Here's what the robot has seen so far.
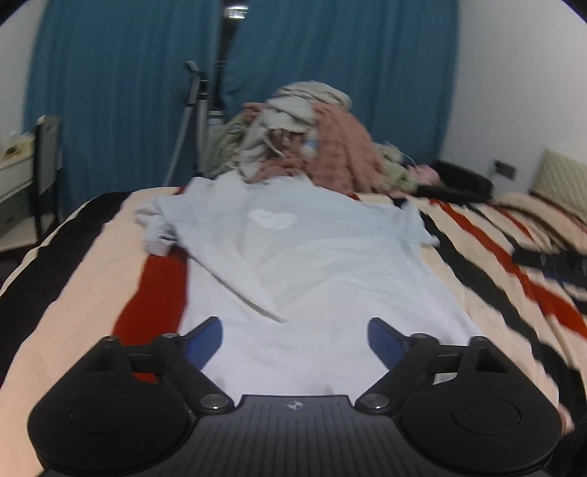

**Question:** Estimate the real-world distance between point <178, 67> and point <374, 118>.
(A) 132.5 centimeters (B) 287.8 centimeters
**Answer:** (A) 132.5 centimeters

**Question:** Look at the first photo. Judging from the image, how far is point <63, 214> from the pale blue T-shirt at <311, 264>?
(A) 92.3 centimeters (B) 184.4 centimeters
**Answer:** (B) 184.4 centimeters

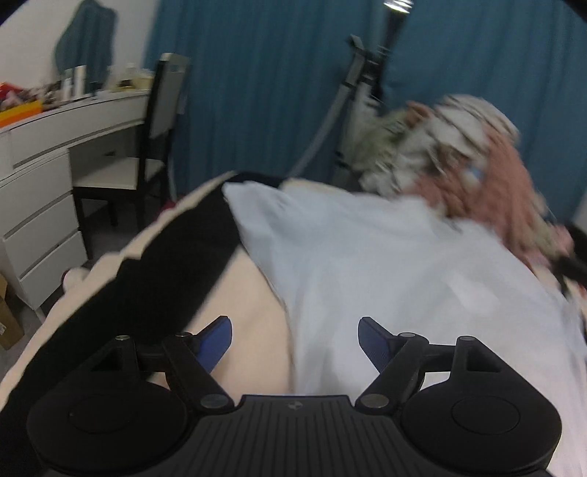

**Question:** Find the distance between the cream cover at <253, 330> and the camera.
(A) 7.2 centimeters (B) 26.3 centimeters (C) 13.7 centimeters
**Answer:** (B) 26.3 centimeters

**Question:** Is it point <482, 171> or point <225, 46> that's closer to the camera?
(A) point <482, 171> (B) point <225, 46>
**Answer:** (A) point <482, 171>

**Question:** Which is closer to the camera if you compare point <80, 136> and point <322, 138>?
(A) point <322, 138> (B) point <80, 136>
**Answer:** (B) point <80, 136>

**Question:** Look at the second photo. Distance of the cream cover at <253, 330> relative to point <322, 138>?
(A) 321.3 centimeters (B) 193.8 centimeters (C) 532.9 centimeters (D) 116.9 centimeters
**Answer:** (D) 116.9 centimeters

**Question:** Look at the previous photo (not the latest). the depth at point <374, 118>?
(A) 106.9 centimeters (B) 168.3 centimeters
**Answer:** (B) 168.3 centimeters

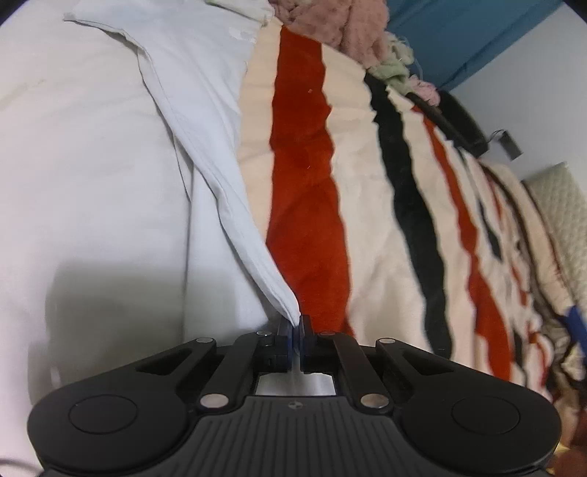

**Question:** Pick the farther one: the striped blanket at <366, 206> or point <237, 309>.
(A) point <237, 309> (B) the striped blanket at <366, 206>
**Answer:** (B) the striped blanket at <366, 206>

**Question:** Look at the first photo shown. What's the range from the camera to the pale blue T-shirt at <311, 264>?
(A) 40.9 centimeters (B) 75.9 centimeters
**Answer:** (A) 40.9 centimeters

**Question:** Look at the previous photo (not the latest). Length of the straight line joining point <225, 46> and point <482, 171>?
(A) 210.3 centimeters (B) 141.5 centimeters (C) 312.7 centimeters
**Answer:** (B) 141.5 centimeters

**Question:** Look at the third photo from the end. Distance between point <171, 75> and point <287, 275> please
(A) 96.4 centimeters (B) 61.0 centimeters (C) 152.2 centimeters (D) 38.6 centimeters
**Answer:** (C) 152.2 centimeters

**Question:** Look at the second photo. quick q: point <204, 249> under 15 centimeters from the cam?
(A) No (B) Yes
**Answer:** (A) No

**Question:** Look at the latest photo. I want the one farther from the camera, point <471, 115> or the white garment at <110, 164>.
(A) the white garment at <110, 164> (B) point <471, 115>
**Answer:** (B) point <471, 115>

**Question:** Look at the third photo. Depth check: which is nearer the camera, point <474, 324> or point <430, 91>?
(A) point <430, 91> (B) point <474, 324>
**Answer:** (B) point <474, 324>

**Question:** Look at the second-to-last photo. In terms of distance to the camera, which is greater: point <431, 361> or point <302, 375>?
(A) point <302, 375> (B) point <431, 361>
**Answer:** (A) point <302, 375>

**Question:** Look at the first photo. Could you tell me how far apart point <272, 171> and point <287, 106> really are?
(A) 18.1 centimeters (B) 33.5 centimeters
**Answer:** (B) 33.5 centimeters

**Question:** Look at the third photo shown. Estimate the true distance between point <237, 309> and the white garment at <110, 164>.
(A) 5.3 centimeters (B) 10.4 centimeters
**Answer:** (B) 10.4 centimeters

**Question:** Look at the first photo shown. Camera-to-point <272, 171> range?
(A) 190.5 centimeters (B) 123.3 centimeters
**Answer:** (B) 123.3 centimeters

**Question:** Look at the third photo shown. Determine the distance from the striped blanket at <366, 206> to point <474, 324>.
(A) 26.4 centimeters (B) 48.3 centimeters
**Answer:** (A) 26.4 centimeters

